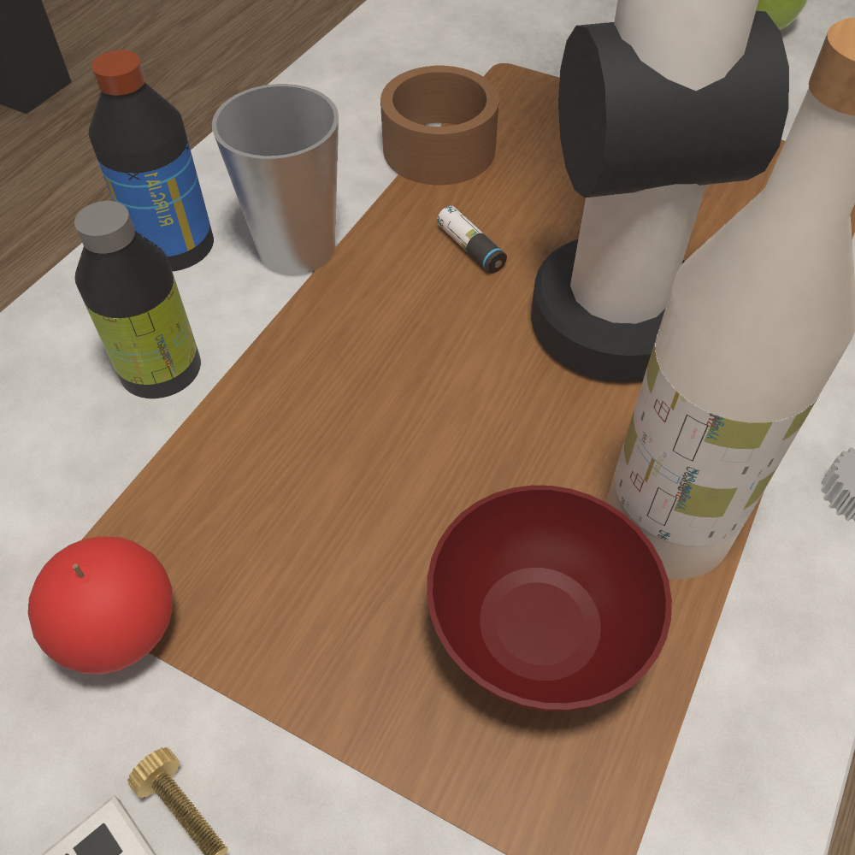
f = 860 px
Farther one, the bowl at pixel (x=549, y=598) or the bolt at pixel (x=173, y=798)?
The bowl
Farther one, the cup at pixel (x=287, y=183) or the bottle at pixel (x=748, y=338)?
The cup
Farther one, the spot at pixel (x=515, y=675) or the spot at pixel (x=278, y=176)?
The spot at pixel (x=278, y=176)
